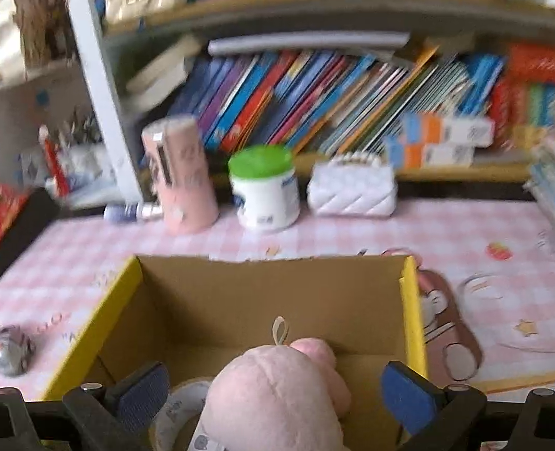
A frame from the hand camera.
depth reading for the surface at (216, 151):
696 millimeters
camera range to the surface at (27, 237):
651 millimeters
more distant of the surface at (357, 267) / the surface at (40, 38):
the surface at (40, 38)
